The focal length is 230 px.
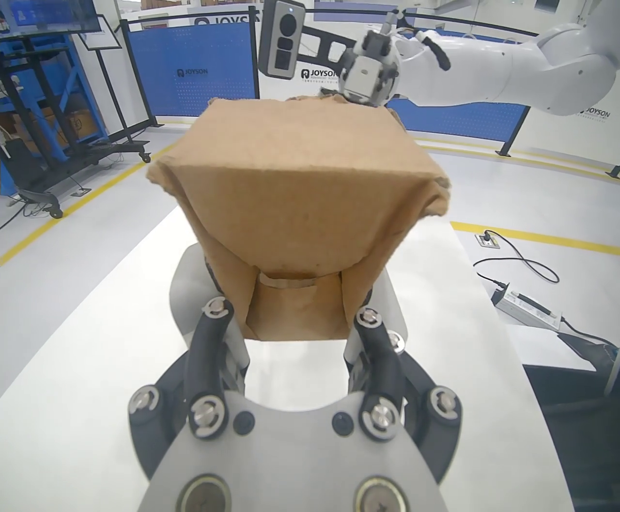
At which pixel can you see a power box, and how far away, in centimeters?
(529, 305), 96.8 centimeters

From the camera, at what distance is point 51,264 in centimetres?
116.3

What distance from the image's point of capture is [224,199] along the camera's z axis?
2.54 inches

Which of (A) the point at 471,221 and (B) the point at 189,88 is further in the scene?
(B) the point at 189,88

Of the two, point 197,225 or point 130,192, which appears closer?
point 197,225

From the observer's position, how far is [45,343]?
0.261 metres

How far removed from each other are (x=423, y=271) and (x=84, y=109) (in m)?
3.268

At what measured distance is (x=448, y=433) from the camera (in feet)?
0.207

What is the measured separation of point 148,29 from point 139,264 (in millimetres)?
3464

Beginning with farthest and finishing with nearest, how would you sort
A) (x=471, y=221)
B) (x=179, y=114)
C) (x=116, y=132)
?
(x=179, y=114), (x=116, y=132), (x=471, y=221)

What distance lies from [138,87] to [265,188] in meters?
3.937

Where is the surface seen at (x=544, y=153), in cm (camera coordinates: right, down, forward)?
(289.6, -123.4, 245.1)

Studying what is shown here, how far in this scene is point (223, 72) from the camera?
8.223ft

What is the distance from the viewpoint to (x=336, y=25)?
2101 millimetres

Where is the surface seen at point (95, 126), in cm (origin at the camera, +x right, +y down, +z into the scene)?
(-209.4, -139.3, 225.6)

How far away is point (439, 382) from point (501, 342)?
0.125 m

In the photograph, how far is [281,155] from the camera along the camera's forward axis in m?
0.061

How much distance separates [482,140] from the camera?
8.540 ft
